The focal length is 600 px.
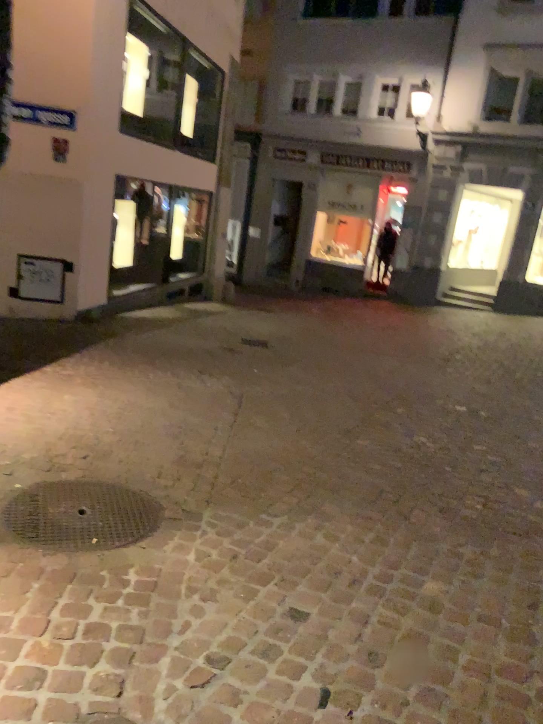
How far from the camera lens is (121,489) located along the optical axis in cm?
301

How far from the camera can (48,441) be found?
3.46 metres

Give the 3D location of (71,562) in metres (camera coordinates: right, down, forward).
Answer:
(-0.76, 0.80, 2.29)

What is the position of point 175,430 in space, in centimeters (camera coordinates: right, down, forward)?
(-63, 50, 396)

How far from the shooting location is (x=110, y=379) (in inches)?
195

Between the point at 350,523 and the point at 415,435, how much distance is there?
4.93 feet

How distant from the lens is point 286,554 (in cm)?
249

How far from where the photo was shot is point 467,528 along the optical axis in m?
2.78

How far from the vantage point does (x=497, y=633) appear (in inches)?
79.5

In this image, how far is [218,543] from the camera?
2.56 metres

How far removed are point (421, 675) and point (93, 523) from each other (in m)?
1.50

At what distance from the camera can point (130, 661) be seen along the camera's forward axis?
1.81 meters

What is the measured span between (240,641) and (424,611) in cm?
67

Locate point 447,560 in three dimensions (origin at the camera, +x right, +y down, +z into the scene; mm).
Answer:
(732, 854, 2486)

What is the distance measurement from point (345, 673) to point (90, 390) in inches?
128

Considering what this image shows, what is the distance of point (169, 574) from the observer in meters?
2.29

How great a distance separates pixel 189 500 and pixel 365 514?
34.1 inches

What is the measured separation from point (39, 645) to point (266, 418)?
269 centimetres
